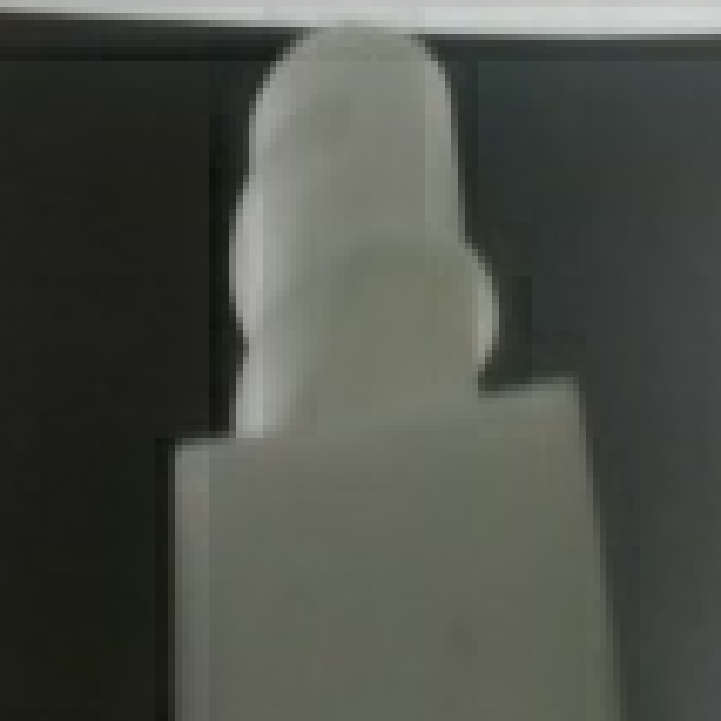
Along the optical axis, what's the offset from the spot at (656, 306) to the spot at (158, 616)? Use a full sentence. -> Relative to the camera, the spot at (158, 616) is deeper than the spot at (656, 306) by 7.9 centimeters.
How far from the camera would you say the spot at (710, 508) is? Use a full sentence. -> From the lens, the spot at (710, 508) is about 28.6 centimeters away.
how about the spot at (111, 171), is it farther than 40 centimeters from the camera
(Y/N) -> N
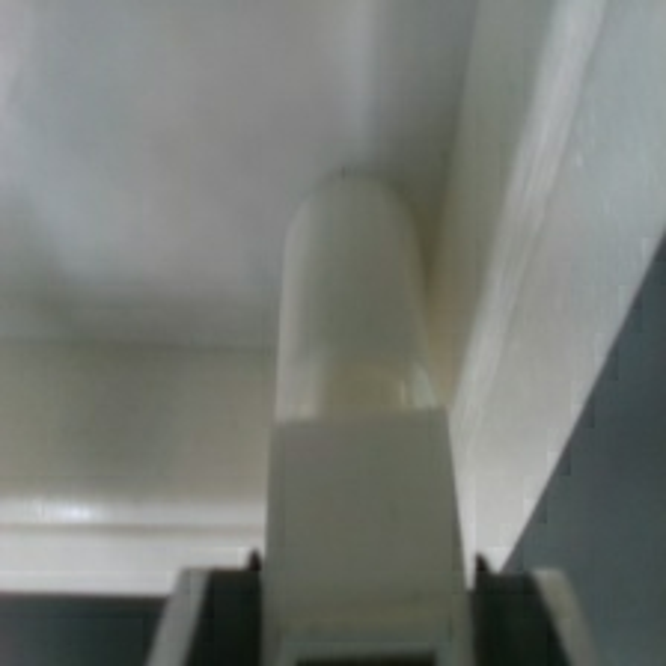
Along the optical axis, what's the offset from the leg at (358, 388) to the spot at (132, 266)? Use a full sentence. -> Relative to the camera, the spot at (132, 266) is deeper than the leg at (358, 388) by 3.3 centimeters.
How far from the camera would you say the spot at (13, 313) is? Use a full sentence. -> From the lens, the spot at (13, 313) is about 11.6 centimeters away.
how about the spot at (188, 542), is it farther than 30 centimeters from the camera
(Y/N) -> N
